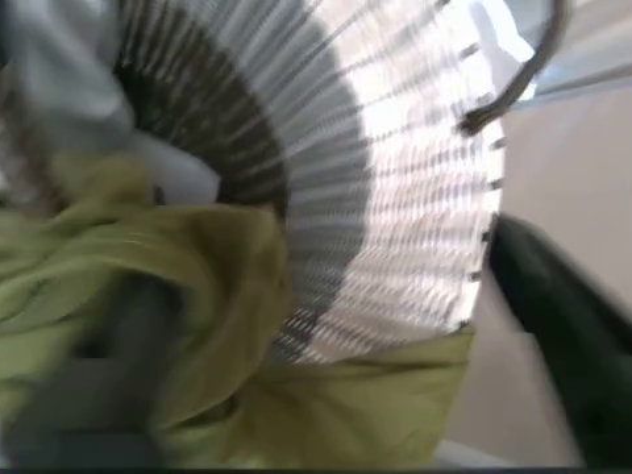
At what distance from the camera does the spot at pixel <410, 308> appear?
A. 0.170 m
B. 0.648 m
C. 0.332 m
C
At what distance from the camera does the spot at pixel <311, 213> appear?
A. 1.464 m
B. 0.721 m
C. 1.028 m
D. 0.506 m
D
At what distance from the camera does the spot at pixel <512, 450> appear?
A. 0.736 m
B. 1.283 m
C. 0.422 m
A
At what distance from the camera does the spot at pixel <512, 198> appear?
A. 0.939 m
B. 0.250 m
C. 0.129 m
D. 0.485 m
A
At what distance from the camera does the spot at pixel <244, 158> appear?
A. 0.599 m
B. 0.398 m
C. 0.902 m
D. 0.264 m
A
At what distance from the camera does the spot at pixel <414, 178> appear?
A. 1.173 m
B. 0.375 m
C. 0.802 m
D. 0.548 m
B
